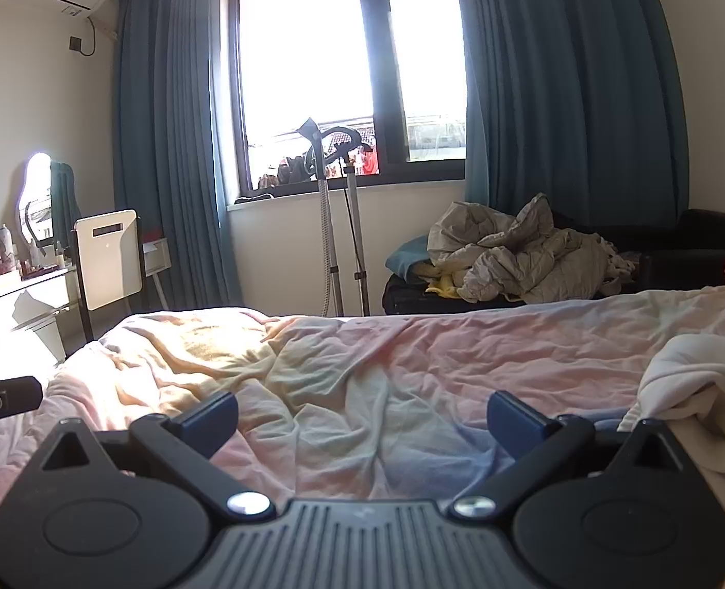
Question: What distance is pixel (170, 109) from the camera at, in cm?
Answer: approximately 162.1 cm

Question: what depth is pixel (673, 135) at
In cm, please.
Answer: approximately 131.4 cm

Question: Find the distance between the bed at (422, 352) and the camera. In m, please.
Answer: approximately 0.518 m

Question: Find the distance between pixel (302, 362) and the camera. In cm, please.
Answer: approximately 49.6 cm

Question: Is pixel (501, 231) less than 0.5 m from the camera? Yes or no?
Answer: no

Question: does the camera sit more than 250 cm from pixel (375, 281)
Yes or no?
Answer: no

